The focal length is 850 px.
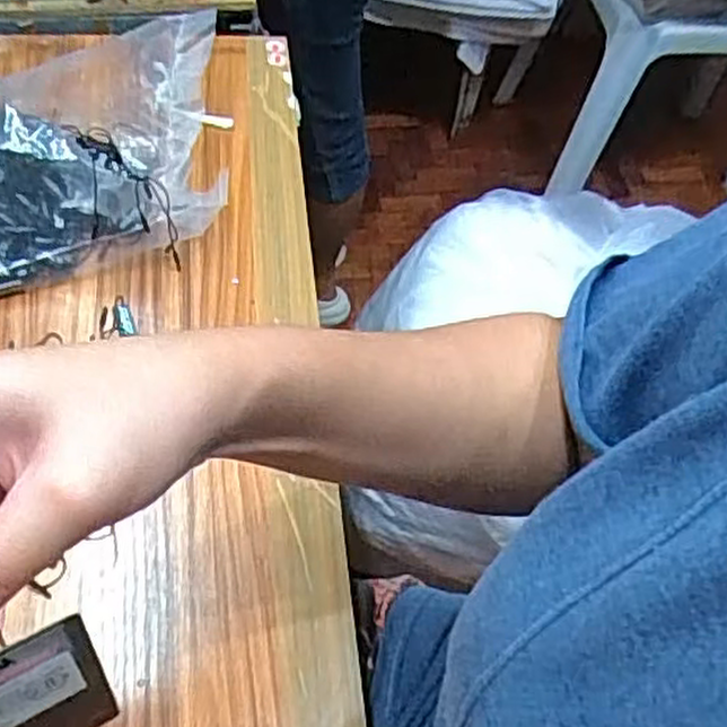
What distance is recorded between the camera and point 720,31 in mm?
1704

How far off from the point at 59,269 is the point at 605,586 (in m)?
0.38

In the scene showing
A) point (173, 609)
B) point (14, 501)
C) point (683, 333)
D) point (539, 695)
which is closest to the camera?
point (14, 501)

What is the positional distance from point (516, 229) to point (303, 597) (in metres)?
0.81

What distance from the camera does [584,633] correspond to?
23.2 cm

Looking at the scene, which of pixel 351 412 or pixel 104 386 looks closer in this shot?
pixel 104 386

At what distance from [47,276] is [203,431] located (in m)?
0.31

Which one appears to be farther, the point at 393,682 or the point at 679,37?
the point at 679,37

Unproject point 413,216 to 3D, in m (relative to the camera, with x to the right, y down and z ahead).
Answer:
(0.103, -0.331, 1.981)

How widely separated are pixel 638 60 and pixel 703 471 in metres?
1.64

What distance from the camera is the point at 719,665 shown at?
21.0cm

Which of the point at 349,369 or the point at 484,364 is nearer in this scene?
the point at 349,369

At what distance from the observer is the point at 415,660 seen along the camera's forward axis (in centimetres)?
48.2

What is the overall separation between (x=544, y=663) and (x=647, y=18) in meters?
1.64

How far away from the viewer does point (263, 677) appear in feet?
1.24

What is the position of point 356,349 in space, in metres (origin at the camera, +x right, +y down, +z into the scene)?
(-0.004, -0.005, 0.296)

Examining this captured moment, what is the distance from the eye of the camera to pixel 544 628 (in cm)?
24.4

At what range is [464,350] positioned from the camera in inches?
13.47

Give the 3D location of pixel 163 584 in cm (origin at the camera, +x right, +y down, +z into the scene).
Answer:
(-9.6, 10.6, 39.6)

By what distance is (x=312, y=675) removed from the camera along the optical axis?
387mm

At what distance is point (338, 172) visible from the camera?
135.1cm

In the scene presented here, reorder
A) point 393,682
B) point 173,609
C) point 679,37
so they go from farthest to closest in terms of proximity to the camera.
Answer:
point 679,37
point 393,682
point 173,609

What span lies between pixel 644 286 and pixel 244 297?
25.5 cm
